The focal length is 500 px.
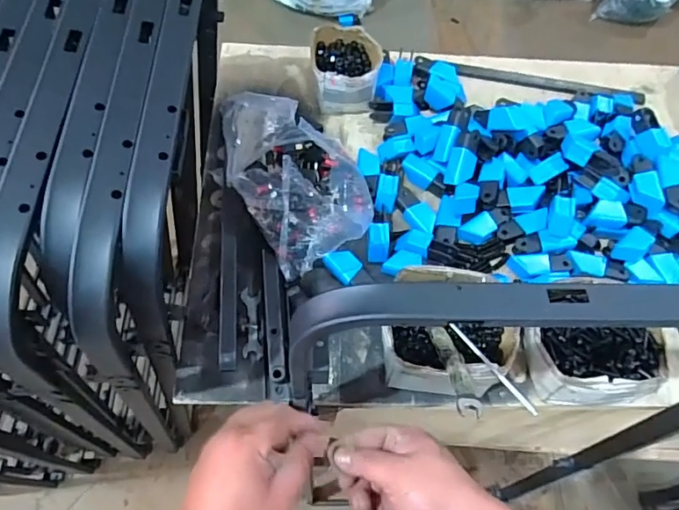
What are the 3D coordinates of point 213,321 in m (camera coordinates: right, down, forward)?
(-0.160, 0.084, 0.637)

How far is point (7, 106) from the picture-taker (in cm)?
43.2

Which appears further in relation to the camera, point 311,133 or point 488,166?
point 488,166

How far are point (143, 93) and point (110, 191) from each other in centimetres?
10.5

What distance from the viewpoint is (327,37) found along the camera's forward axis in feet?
2.72

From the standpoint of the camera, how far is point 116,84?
0.45 metres

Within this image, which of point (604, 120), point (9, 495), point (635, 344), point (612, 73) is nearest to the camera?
point (635, 344)

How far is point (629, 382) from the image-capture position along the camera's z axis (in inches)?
22.33

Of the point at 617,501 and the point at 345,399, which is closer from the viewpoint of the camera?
the point at 345,399

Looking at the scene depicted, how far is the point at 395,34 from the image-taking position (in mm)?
2095

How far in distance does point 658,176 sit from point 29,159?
0.77 metres

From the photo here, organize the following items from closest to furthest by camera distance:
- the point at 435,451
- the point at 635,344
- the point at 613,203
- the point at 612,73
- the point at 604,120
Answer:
the point at 435,451 < the point at 635,344 < the point at 613,203 < the point at 604,120 < the point at 612,73

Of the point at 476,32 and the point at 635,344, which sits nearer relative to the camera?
the point at 635,344

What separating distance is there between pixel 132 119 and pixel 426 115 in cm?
53.9

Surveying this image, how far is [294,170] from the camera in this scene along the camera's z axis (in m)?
0.66

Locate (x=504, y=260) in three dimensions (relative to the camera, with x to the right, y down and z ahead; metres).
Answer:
(0.236, 0.008, 0.715)

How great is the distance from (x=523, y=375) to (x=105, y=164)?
1.761ft

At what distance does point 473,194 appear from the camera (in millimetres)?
710

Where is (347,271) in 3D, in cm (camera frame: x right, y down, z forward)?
(1.1, 2.2, 67.1)

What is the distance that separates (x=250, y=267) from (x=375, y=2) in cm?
183.8

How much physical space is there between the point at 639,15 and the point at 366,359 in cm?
228.5

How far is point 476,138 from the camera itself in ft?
2.39

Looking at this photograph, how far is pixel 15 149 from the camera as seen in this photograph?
41.2 cm
